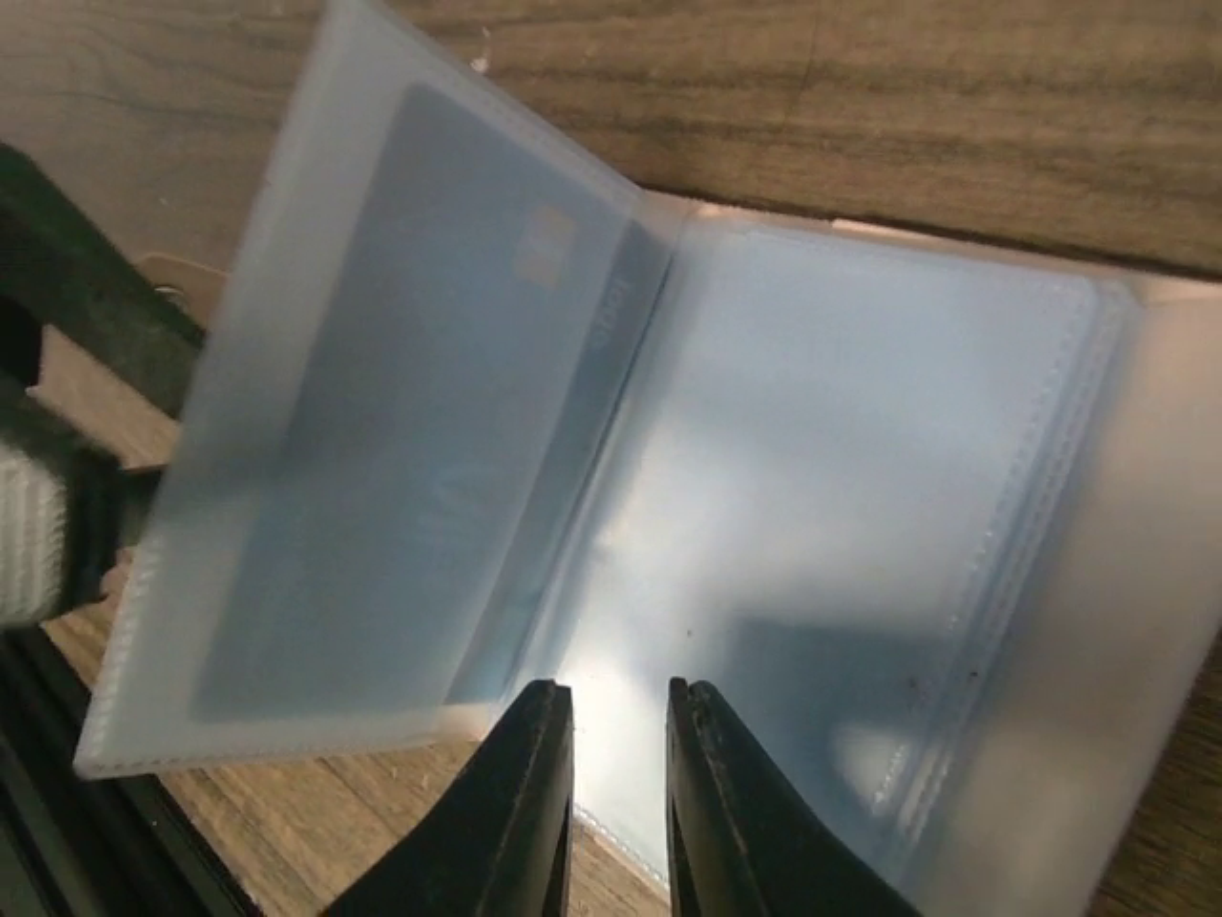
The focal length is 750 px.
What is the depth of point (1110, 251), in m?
0.095
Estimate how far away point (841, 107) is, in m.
0.117
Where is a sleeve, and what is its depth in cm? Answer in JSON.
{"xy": [898, 480], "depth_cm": 9.7}
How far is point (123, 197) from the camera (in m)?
0.264
